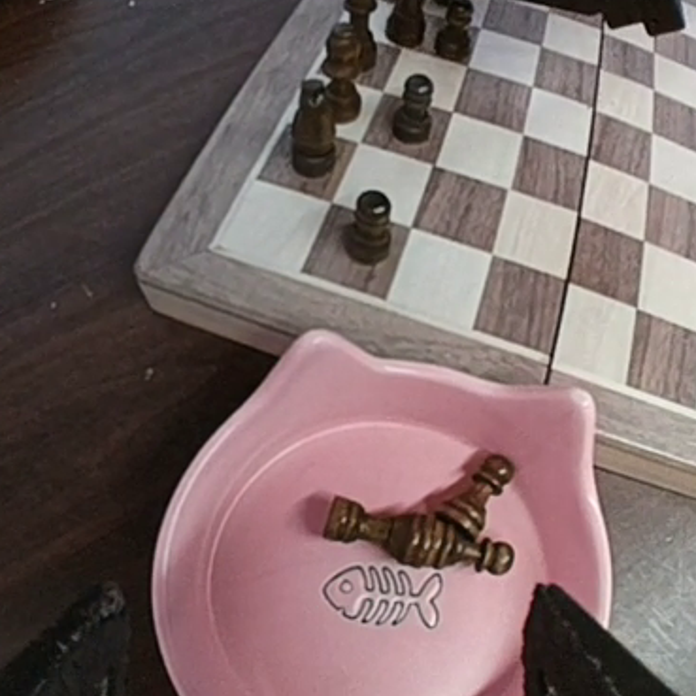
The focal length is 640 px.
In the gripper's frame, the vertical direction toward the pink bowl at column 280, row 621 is down.
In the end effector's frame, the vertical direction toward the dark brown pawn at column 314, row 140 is up.
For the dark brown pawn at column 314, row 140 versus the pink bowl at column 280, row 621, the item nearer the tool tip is the pink bowl.
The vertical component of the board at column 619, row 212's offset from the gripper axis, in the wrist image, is 21 millimeters up.
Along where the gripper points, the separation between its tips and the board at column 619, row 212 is 158 millimeters.
